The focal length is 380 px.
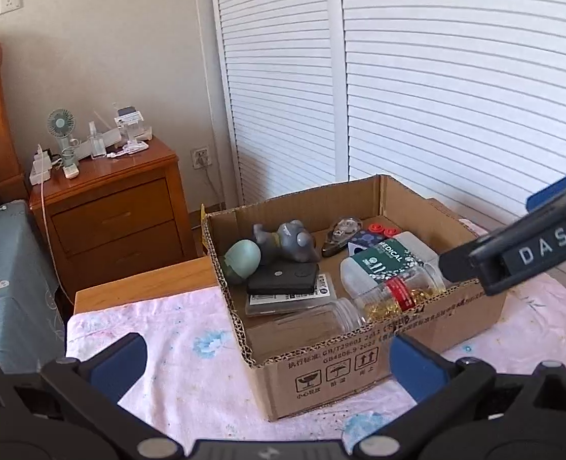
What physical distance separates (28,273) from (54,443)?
900 mm

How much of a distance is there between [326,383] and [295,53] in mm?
897

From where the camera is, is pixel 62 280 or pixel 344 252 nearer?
pixel 344 252

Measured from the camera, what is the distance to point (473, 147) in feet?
1.88

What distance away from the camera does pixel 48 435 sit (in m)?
0.05

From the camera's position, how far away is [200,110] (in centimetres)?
147.2

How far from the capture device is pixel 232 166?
1616 mm

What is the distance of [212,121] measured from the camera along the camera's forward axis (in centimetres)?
152.0

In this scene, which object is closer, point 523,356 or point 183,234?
point 523,356

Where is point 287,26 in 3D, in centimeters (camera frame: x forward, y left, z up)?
(92.5, -1.7, 55.7)

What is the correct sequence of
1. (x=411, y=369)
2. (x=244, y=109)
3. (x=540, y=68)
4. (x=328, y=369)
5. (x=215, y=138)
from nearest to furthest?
1. (x=411, y=369)
2. (x=328, y=369)
3. (x=540, y=68)
4. (x=244, y=109)
5. (x=215, y=138)

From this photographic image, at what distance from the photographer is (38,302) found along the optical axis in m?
0.75

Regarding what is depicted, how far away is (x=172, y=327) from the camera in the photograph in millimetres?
377

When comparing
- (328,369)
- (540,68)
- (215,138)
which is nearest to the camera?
(328,369)

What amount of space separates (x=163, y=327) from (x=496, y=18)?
0.62 metres

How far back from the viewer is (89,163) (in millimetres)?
1109

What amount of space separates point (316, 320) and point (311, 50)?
78.7cm

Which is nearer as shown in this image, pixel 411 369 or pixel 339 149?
pixel 411 369

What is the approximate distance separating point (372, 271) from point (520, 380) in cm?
26.4

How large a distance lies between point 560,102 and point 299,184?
852 mm

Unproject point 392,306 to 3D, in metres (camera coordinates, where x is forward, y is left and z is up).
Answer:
(0.279, -0.085, -0.058)

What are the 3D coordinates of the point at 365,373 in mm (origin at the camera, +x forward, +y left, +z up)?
(280, -66, -113)

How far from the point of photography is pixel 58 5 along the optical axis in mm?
988
